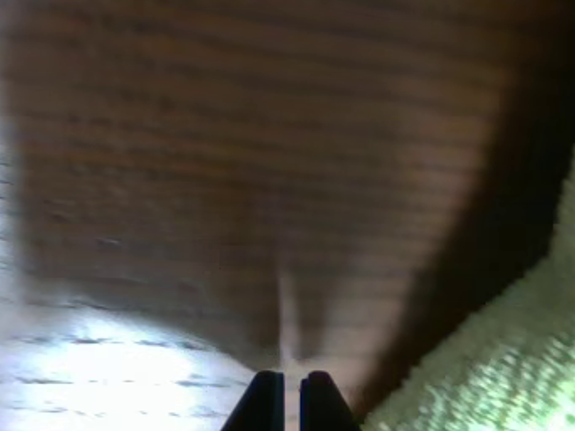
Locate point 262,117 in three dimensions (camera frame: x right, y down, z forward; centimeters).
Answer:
(-0.4, -1.5, 8.1)

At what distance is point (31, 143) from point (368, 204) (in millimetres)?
52

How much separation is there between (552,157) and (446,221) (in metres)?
0.022

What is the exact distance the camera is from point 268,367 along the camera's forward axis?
103 millimetres

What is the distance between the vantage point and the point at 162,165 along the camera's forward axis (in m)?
0.081

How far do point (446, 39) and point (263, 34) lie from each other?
0.092 ft

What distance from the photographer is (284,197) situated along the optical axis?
0.288 feet

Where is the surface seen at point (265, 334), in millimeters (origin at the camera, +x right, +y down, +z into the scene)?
(-4, 21, 99)

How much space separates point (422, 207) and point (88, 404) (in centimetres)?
6.8

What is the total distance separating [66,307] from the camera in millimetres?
88

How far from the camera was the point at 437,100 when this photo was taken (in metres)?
0.086

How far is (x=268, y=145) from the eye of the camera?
3.27 inches

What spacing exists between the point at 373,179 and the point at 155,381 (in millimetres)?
52

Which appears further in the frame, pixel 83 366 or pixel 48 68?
pixel 83 366

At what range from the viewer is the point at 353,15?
7.8 cm

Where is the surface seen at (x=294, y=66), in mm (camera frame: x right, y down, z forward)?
(1, -22, 79)

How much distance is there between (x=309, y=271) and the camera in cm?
9.5

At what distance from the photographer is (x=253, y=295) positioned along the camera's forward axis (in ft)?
0.310

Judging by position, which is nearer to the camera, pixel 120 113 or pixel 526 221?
pixel 120 113

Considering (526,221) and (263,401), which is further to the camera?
(526,221)

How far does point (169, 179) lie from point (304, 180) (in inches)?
0.82
